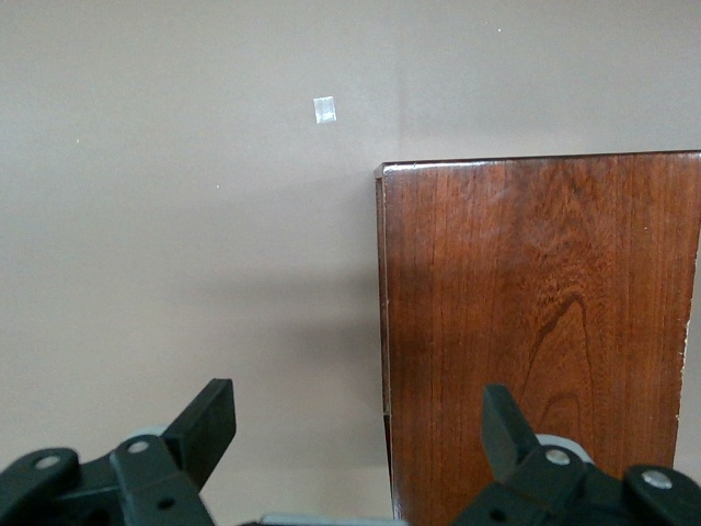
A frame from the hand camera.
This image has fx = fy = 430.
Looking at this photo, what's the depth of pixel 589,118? Approximately 20.4 in.
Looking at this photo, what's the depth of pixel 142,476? Approximately 3.6 in.
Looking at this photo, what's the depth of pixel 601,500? Approximately 3.6 in.
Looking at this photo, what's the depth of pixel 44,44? Approximately 19.7 in.
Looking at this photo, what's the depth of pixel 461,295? Approximately 13.7 in.
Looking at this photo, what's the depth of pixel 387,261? Approximately 13.5 in.
